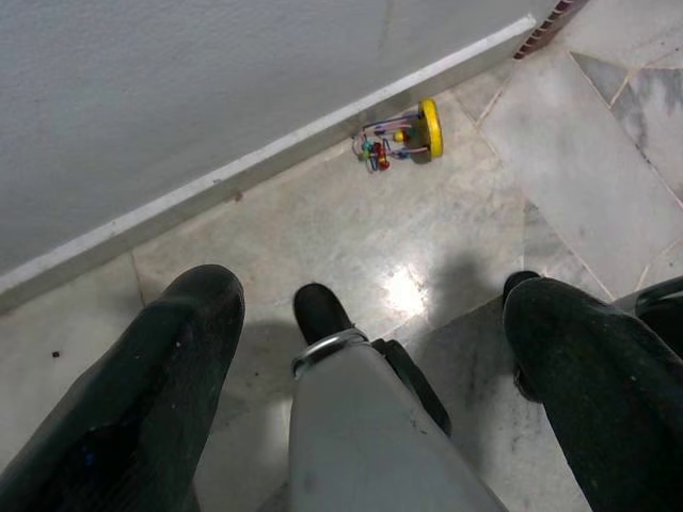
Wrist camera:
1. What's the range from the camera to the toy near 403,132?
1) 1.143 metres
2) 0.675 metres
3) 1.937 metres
2) 0.675 metres
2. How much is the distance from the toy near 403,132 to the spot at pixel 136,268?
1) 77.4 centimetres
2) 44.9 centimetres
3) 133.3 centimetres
2) 44.9 centimetres
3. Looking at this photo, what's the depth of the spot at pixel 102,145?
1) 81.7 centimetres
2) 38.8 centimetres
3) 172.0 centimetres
2) 38.8 centimetres
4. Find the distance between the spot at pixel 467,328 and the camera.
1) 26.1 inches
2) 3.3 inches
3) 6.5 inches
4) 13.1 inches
1) 26.1 inches
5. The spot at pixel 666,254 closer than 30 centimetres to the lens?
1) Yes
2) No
2) No
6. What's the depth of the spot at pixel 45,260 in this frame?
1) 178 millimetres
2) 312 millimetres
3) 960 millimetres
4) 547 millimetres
4) 547 millimetres
